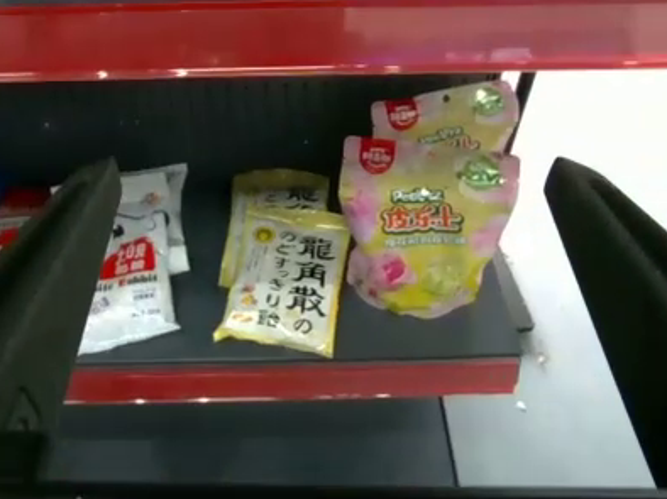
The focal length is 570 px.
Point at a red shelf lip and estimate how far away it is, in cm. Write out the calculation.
Position in the image: (117, 41)
Endpoints: (239, 1), (241, 75)
Apparent size = sqrt((241 - 239)^2 + (75 - 1)^2) = 74 px
True size: about 3.7 cm
Distance = focal length * true size / apparent size = 570 * 3.7 / 74 = 28.5 cm
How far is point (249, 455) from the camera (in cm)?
93.9
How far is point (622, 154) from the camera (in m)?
1.61
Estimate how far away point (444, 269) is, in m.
0.59
